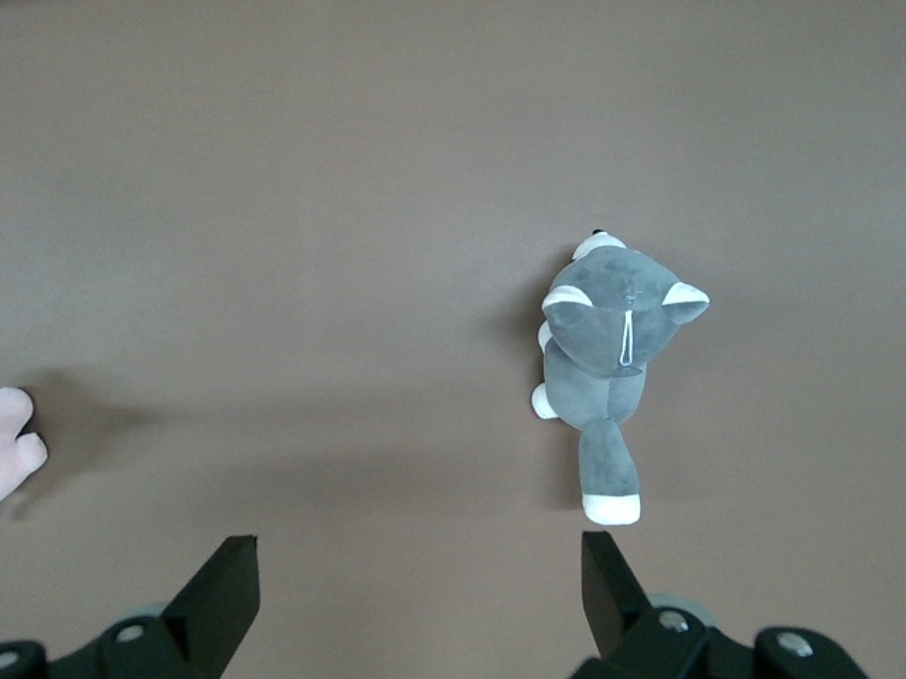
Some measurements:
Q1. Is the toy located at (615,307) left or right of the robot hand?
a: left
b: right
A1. b

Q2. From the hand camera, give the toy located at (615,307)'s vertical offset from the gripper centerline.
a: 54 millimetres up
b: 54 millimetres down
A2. a

